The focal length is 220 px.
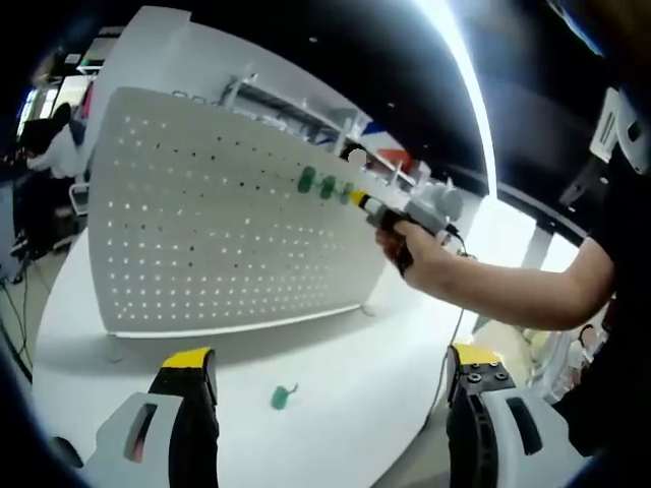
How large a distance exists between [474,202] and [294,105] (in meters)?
4.96

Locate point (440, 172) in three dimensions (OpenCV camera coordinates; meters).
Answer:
(2.880, -1.965, 4.785)

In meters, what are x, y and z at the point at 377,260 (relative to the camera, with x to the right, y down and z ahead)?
(0.144, 0.035, 0.625)

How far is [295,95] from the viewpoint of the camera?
2.45 m

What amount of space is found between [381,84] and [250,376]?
3.44 metres

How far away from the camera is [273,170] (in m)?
0.29

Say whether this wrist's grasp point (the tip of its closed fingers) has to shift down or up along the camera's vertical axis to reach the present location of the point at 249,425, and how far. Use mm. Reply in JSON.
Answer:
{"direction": "down", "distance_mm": 201}

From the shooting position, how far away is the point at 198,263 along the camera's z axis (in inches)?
11.03

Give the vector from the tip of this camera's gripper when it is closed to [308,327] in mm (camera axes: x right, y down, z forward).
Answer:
(-46, 139, 371)

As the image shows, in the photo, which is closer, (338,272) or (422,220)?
(422,220)

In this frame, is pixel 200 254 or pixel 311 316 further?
pixel 311 316

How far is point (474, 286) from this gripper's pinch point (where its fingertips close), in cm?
19.9

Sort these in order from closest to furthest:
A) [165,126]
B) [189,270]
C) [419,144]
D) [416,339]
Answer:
[165,126], [189,270], [416,339], [419,144]

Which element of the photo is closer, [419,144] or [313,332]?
[313,332]

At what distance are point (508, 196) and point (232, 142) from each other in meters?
5.95

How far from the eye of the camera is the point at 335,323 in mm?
553

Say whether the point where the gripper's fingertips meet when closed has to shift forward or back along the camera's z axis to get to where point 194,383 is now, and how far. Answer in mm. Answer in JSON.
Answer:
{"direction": "back", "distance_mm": 61}

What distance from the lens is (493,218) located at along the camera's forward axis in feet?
13.84

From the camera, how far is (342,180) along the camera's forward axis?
0.39m

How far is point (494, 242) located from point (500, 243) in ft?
0.56

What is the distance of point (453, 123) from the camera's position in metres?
2.63

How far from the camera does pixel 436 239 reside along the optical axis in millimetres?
281

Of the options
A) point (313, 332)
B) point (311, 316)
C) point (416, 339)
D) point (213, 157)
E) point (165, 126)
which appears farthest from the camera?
point (416, 339)

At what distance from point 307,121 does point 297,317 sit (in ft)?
9.11

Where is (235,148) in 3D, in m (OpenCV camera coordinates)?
(-0.121, -0.129, 0.240)

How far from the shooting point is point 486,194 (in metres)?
4.46

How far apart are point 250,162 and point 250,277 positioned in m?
0.19
